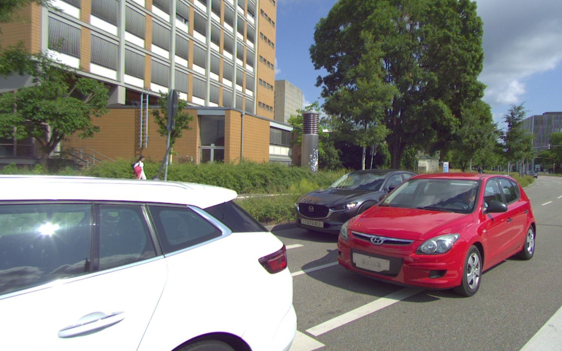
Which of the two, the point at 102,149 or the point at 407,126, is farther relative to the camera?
the point at 407,126

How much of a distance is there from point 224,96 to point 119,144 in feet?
75.4

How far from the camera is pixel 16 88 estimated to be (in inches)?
973

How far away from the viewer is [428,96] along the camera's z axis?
99.6ft

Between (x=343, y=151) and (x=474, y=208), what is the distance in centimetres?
4002

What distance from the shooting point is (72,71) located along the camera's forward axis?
6370 millimetres

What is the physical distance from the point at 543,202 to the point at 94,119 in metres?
29.0

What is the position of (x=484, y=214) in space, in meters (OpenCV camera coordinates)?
(2.69, 0.49, 4.67)

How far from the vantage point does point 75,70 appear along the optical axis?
21.0 ft

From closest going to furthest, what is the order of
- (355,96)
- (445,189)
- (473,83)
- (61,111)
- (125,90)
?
(445,189), (355,96), (61,111), (473,83), (125,90)

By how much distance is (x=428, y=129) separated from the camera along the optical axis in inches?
1219

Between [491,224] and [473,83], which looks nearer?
[491,224]

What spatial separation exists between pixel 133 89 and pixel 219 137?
10.2 metres

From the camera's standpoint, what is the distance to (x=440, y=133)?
33919 mm

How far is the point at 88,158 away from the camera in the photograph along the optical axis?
27.4m

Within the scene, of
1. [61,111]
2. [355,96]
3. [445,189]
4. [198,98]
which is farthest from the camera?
[198,98]

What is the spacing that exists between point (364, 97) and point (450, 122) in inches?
780

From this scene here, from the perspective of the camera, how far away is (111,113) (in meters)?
26.8

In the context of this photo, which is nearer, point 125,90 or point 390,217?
point 390,217

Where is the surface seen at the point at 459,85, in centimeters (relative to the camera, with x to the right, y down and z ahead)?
(1550, -753, 3052)

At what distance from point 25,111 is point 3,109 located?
1.20 m

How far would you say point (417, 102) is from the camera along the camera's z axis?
3137 cm

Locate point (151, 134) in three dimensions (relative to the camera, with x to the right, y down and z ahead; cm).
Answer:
(-933, -287, 2611)
